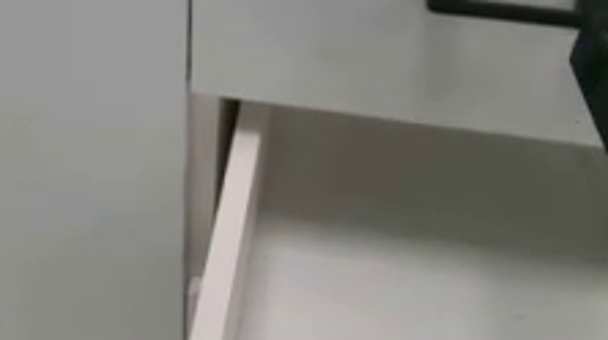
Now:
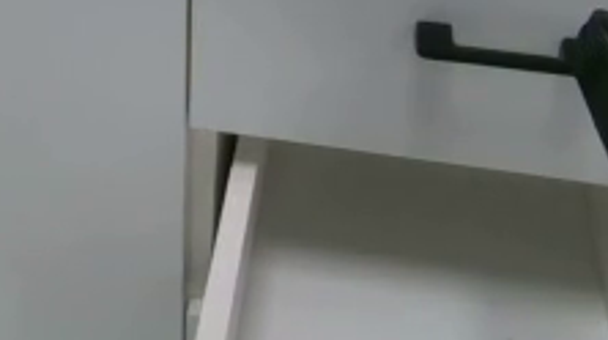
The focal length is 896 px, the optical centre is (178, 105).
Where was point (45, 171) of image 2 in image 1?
[42, 140]
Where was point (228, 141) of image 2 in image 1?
[230, 107]
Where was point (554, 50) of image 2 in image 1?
[569, 3]
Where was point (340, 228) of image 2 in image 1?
[346, 203]
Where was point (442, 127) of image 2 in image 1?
[452, 89]
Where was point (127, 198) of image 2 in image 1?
[127, 168]
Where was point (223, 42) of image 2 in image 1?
[225, 0]
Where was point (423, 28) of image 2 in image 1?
out of view
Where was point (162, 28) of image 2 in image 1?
out of view
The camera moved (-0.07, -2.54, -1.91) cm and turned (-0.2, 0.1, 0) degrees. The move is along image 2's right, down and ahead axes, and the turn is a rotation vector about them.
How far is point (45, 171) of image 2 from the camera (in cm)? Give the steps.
In image 1: (42, 140)
Lens distortion: small
Corrected for the turn = (42, 140) rotated by (0.2, -0.1, 0) degrees = (40, 137)
Parallax in y = 137 − 171 = -34 px
Pixels from centre = 137 − 105 = 32 px
Depth = (focal length × move down − pixels from centre × move ahead) / parallax = (896 × (-2.54) − 32 × (-1.91)) / (-34) = (-2275.84 − (-61.12)) / (-34) = -2214.72 / (-34) = 65.1 cm
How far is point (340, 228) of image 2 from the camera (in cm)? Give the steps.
In image 1: (346, 203)
Lens distortion: small
Corrected for the turn = (346, 203) rotated by (0.2, -0.1, 0) degrees = (344, 200)
Parallax in y = 200 − 228 = -28 px
Pixels from centre = 200 − 105 = 95 px
Depth = (focal length × move down − pixels from centre × move ahead) / parallax = (896 × (-2.54) − 95 × (-1.91)) / (-28) = (-2275.84 − (-181.45)) / (-28) = -2094.39 / (-28) = 74.8 cm
